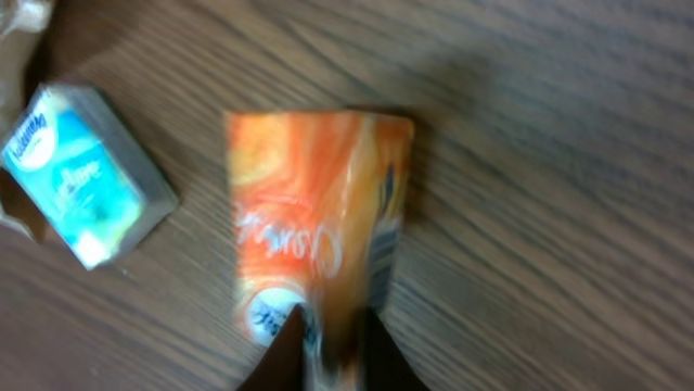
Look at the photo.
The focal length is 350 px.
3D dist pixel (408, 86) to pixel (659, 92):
8.3 centimetres
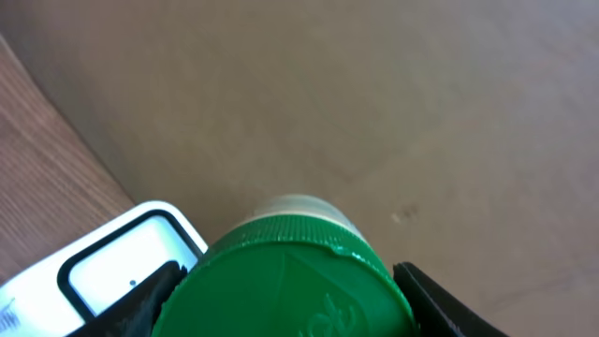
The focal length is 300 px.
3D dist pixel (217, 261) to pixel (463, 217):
19.9 centimetres
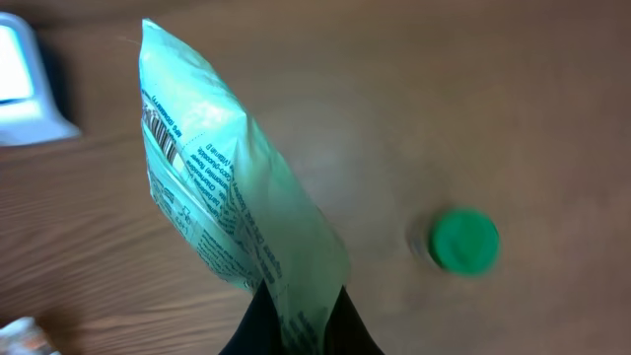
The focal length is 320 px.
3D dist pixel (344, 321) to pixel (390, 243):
33.6 centimetres
